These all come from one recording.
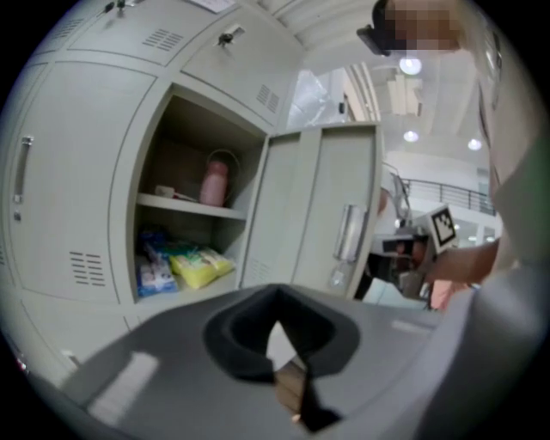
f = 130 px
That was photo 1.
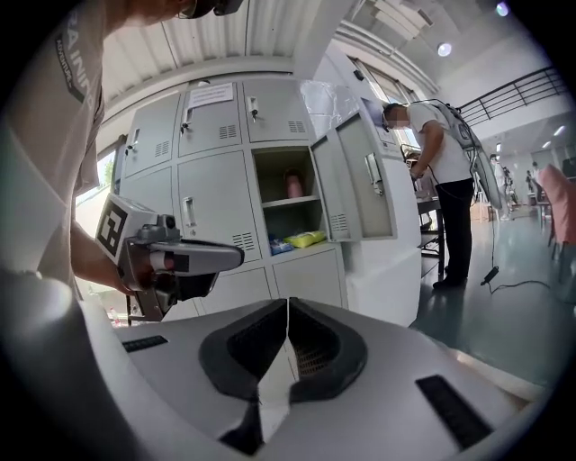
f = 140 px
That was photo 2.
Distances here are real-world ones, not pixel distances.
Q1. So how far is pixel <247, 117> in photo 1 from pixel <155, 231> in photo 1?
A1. I get 51.9 cm.

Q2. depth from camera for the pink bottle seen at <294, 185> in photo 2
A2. Roughly 65.2 cm from the viewpoint.

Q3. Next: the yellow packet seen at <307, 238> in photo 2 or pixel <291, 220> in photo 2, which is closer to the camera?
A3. the yellow packet seen at <307, 238> in photo 2

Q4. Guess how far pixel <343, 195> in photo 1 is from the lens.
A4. It's about 22.4 cm away.

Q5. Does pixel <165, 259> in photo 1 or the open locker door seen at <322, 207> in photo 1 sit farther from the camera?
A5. Pixel <165, 259> in photo 1 is the farther one.

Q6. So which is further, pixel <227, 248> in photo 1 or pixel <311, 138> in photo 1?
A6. Pixel <227, 248> in photo 1 is further.

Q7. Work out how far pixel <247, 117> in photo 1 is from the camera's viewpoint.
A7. Its depth is about 24.2 cm.

